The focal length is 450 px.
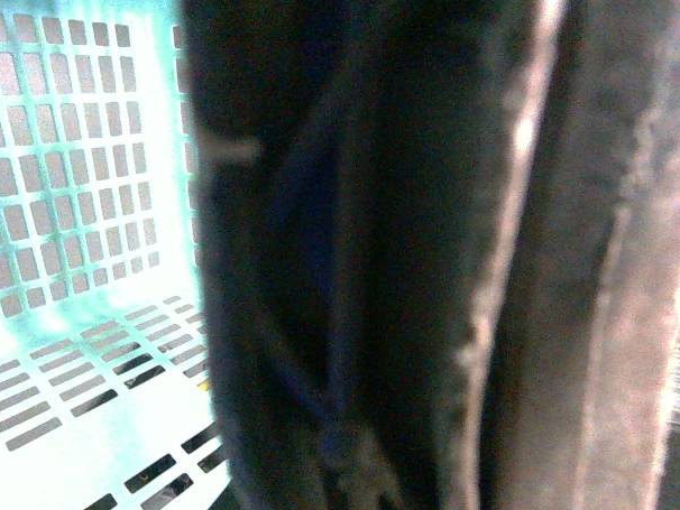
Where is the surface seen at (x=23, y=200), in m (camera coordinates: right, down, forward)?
(-0.179, -0.031, 0.248)

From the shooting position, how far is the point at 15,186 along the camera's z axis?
243mm

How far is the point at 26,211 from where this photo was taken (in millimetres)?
251

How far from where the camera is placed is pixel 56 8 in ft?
0.771

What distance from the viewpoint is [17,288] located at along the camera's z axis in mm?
256

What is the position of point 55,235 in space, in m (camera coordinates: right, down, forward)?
(-0.173, -0.012, 0.267)

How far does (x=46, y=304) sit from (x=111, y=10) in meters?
0.179

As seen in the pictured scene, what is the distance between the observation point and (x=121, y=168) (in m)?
0.287

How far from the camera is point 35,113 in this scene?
24.2 centimetres

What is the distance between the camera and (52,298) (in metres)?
0.273

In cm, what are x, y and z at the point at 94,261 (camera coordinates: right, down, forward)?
(-16.1, 0.4, 29.0)

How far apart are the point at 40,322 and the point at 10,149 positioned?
10.3 centimetres

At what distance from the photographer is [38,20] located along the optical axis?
9.16 inches

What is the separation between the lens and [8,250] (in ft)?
0.813
